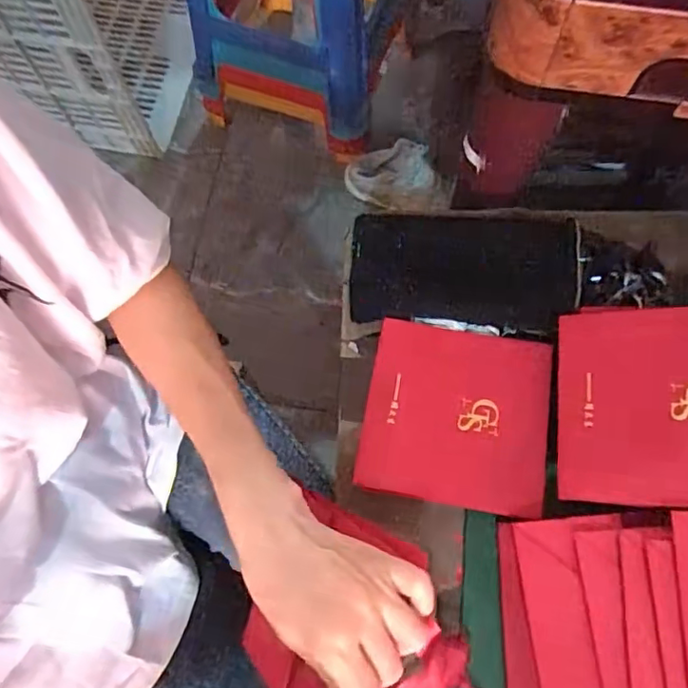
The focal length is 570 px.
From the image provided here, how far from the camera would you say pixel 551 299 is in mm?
479

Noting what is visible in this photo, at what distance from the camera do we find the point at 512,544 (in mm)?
409

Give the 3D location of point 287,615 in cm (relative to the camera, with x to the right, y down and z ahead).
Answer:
(-3.2, 15.3, 32.2)

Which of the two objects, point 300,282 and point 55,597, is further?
point 300,282

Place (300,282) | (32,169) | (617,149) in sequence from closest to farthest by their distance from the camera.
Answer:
(32,169) → (617,149) → (300,282)

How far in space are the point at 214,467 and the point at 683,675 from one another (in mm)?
303

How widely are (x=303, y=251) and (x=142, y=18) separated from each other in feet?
2.541

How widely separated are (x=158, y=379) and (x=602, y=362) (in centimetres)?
32.0

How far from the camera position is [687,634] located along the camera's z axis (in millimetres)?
330

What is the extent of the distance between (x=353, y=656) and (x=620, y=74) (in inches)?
15.37

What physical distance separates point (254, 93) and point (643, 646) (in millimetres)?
1051

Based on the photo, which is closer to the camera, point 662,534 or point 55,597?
point 662,534

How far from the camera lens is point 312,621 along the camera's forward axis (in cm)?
31.4

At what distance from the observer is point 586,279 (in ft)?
1.633

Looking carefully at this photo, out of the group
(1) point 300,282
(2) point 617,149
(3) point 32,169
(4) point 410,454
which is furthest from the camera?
(1) point 300,282

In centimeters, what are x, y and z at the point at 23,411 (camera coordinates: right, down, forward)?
(-18.6, 3.9, 33.0)

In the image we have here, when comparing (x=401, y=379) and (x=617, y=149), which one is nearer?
(x=401, y=379)

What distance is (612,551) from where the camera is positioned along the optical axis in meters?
0.361

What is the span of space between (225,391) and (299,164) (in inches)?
35.04

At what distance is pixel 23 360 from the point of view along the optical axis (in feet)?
1.067

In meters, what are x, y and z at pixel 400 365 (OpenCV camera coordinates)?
(0.046, 0.017, 0.460)

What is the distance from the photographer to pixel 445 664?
35.0 cm

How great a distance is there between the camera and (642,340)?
15.95 inches
